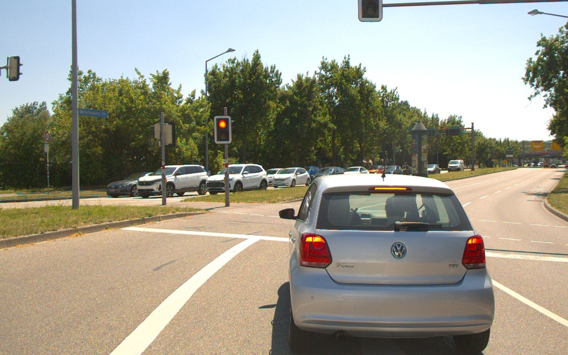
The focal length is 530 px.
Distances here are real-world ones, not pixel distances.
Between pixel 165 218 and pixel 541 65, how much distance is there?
28.8 metres

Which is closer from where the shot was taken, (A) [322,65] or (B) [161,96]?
(B) [161,96]

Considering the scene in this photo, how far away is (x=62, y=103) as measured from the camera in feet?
128

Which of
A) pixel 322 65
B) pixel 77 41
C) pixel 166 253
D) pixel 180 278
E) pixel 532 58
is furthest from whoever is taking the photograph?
pixel 322 65

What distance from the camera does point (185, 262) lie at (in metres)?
8.64

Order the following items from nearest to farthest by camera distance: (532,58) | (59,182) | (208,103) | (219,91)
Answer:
(532,58) < (59,182) < (219,91) < (208,103)

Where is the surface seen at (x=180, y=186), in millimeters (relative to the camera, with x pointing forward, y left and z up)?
(28525, 5500, -442)

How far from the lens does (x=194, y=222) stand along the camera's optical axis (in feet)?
47.8

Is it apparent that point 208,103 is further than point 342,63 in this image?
No

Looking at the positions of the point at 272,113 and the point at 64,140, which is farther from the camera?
the point at 272,113

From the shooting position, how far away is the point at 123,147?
42.1 meters

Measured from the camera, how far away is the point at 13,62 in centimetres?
2263

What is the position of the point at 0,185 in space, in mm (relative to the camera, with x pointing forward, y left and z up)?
(35187, 18476, -505)

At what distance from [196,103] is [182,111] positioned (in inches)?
49.1

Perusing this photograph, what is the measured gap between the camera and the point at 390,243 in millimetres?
3950

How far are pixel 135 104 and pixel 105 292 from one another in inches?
1279

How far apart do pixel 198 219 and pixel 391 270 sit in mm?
11977

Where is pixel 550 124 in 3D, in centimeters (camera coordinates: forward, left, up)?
(5979, -3034, 580)

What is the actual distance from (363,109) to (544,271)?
56722 millimetres

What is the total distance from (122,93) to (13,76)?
17.3m

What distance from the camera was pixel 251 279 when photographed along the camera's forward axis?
7.39m

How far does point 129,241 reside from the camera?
11.0m

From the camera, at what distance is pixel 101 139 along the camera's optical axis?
4087cm
